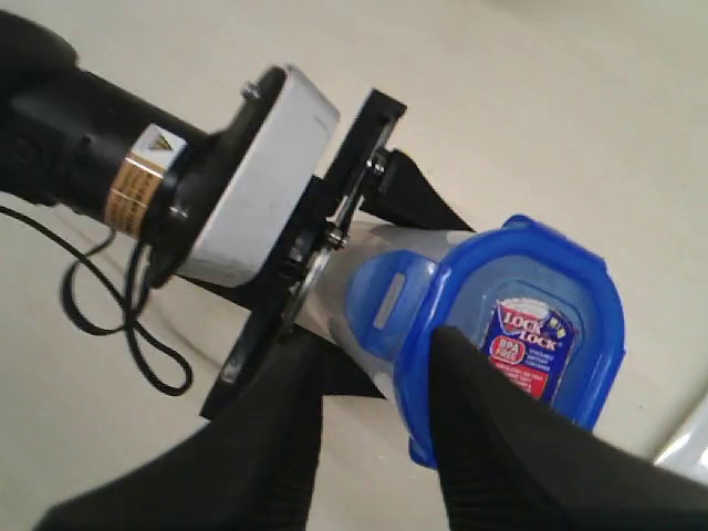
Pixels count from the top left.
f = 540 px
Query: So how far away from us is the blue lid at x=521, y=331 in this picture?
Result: 16.2 centimeters
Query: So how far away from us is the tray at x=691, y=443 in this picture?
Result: 29.8 centimeters
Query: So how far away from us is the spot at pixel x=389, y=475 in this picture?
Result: 32.6 centimeters
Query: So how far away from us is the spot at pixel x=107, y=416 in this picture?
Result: 36.7 centimeters
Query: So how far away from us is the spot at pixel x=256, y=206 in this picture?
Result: 16.4 centimeters
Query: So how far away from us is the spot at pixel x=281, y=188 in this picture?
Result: 16.8 centimeters
